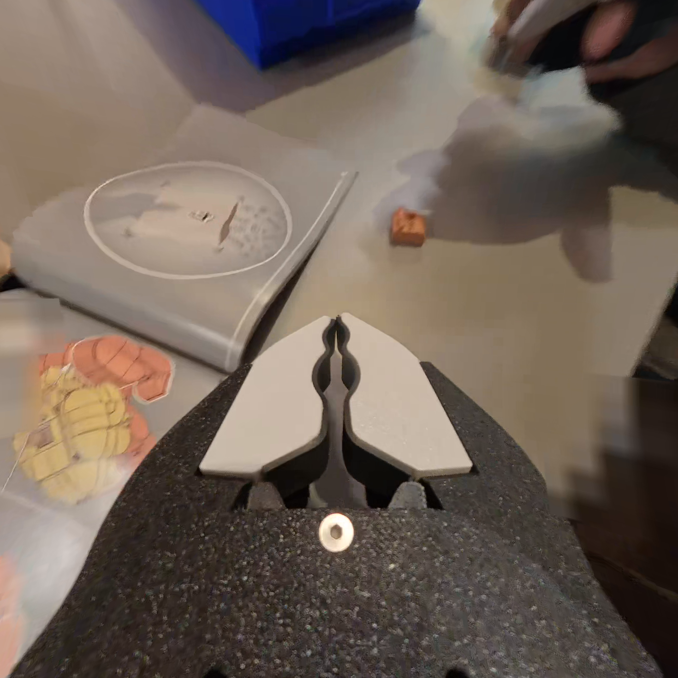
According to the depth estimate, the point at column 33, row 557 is 13.1 centimeters from the camera.
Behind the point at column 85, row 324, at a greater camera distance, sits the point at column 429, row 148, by 7.5 centimeters.
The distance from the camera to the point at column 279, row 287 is 16.2 centimeters.
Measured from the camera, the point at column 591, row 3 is 13.0 centimeters away.
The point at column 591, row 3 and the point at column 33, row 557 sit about 36.0 centimeters from each other.
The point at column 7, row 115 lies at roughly 19.4 centimeters from the camera.
